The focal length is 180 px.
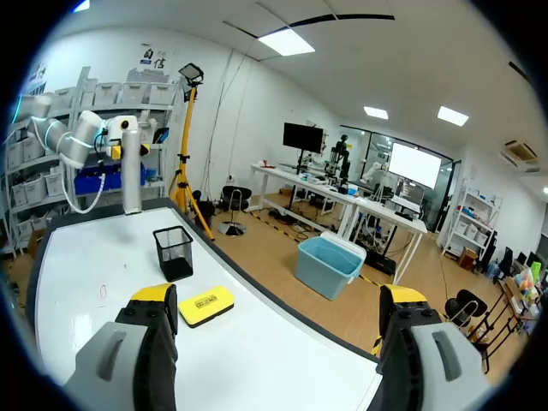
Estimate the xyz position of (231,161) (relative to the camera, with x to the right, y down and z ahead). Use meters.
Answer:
(-0.798, -0.819, 2.928)

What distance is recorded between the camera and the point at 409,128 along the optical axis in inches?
148.90

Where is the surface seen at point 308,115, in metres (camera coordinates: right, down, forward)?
(0.748, -2.345, 4.012)

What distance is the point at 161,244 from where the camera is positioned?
35.0 cm

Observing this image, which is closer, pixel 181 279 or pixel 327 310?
pixel 181 279

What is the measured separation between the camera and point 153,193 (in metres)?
1.93

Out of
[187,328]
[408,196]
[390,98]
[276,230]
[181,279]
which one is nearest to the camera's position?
[187,328]

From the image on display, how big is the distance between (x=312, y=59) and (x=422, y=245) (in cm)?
405.5

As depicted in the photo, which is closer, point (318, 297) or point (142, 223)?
point (142, 223)

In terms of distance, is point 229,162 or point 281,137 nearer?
point 229,162

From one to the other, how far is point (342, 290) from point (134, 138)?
1.77 metres

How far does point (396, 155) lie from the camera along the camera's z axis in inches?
65.66

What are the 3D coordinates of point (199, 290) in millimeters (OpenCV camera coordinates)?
(-171, 176, 338)

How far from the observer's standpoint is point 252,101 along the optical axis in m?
2.75

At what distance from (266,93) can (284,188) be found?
2.21 meters

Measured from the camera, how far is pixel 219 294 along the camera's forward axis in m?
0.32

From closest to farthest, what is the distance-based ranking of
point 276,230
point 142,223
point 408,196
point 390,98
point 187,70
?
point 142,223
point 187,70
point 408,196
point 276,230
point 390,98

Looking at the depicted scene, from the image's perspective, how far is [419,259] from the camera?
2210 millimetres

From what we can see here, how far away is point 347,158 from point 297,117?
1475 millimetres

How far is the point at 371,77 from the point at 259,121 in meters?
2.23

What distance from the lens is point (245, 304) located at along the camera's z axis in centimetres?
33.6

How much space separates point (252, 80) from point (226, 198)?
88.58 inches

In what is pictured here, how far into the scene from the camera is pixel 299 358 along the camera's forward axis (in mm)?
232
